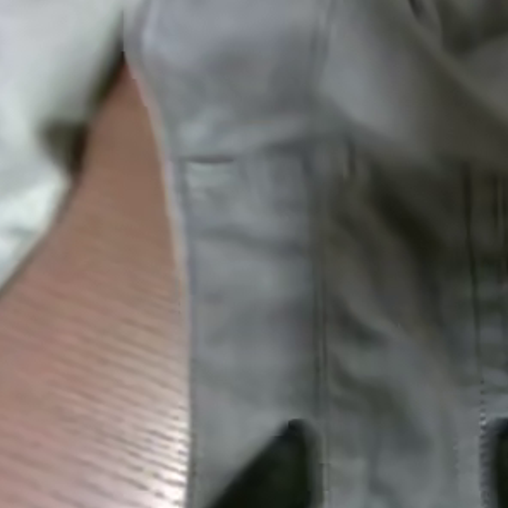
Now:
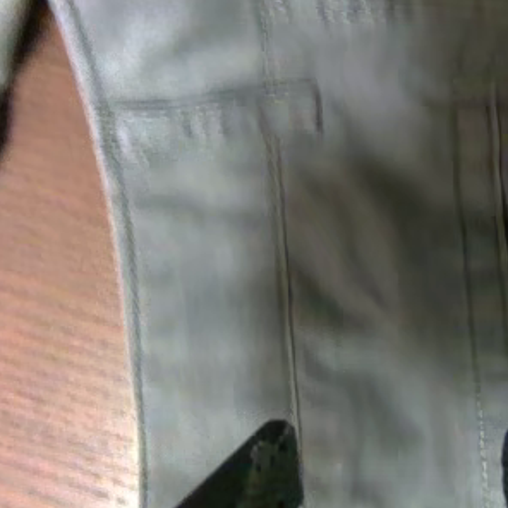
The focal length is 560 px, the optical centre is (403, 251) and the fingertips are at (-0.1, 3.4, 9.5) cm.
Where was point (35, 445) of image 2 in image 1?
[86, 439]
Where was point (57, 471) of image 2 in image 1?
[105, 463]
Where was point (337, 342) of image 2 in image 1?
[362, 356]
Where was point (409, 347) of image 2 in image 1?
[422, 362]
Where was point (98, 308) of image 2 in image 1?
[151, 318]
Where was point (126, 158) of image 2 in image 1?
[193, 198]
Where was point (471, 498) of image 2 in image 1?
[471, 497]
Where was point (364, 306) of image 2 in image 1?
[386, 326]
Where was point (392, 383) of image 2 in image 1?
[407, 393]
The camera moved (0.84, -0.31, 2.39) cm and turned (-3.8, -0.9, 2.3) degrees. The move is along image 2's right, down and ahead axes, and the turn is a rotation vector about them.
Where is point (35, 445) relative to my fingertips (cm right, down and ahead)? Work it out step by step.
Match in image 1: (86, 439)
Lens distortion: small
Without the rotation = (86, 439) rotated by (3.8, 0.9, -2.3) degrees = (111, 409)
Disparity in x = 111 - 35 = 76 px
Pixels from centre = 111 - 403 = -292 px
Depth = (focal length · move right - pixels from centre · move ahead) / disparity = (560 · 0.84 - (-292) · 2.39) / 76 = (470.4 - (-697.88)) / 76 = 1168.28 / 76 = 15.4 cm
Right of the camera ≈ -10.3 cm
Down from the camera ≈ 5.4 cm
From the fingertips = (right, down, depth) - fingertips = (-10.3, 5.4, 15.4) - (-0.1, 3.4, 9.5) = (-10.2, 2.0, 5.9) cm
Would the fingertips close on that exact spot? no
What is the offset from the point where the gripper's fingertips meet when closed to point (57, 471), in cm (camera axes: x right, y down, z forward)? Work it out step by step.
Match in image 1: (105, 463)
Lens distortion: small
Without the rotation = (105, 463) rotated by (3.8, 0.9, -2.3) degrees = (131, 431)
Disparity in x = 131 - 57 = 74 px
Pixels from centre = 131 - 403 = -272 px
Depth = (focal length · move right - pixels from centre · move ahead) / disparity = (560 · 0.84 - (-272) · 2.39) / 74 = (470.4 - (-650.08)) / 74 = 1120.48 / 74 = 15.1 cm
Right of the camera ≈ -9.5 cm
Down from the camera ≈ 6.0 cm
From the fingertips = (right, down, depth) - fingertips = (-9.5, 6.0, 15.1) - (-0.1, 3.4, 9.5) = (-9.4, 2.6, 5.6) cm
Would the fingertips close on that exact spot? no
